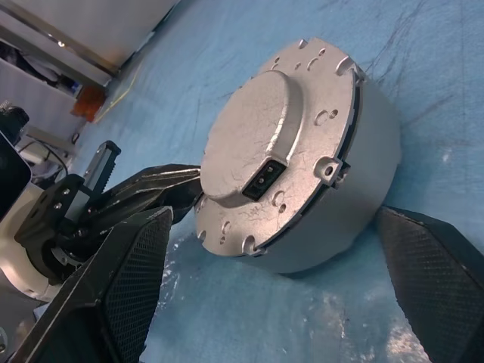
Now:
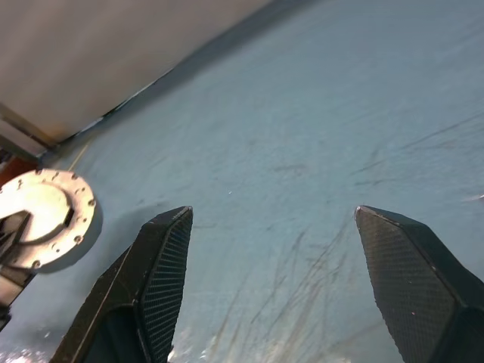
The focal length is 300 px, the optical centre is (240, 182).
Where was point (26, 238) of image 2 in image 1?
moved
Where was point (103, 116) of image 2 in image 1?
[153, 30]
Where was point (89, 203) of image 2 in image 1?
moved
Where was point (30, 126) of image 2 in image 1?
[92, 54]
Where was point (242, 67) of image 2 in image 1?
out of view
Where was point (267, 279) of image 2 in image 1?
hidden
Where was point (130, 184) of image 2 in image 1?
[179, 79]
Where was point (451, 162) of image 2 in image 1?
out of view
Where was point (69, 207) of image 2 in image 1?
moved
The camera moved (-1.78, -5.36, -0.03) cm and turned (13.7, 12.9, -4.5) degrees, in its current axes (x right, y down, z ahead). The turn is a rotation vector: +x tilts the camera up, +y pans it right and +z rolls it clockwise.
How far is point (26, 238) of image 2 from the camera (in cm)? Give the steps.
In image 1: it moved, so can't triangulate
Depth ≈ 21.2 cm
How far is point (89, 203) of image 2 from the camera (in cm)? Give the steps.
In image 1: it moved, so can't triangulate
Depth ≈ 23.7 cm
